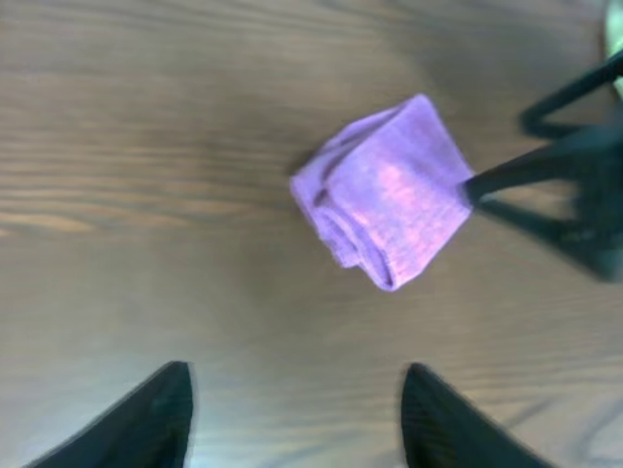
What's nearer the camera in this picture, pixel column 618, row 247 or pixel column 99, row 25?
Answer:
pixel column 618, row 247
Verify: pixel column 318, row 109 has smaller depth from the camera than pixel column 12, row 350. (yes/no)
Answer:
no
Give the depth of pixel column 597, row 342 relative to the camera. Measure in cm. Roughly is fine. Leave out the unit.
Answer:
40
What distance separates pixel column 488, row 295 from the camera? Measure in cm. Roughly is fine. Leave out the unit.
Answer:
39
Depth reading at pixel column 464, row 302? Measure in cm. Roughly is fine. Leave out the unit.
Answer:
38
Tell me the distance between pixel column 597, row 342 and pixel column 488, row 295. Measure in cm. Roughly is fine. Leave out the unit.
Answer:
12
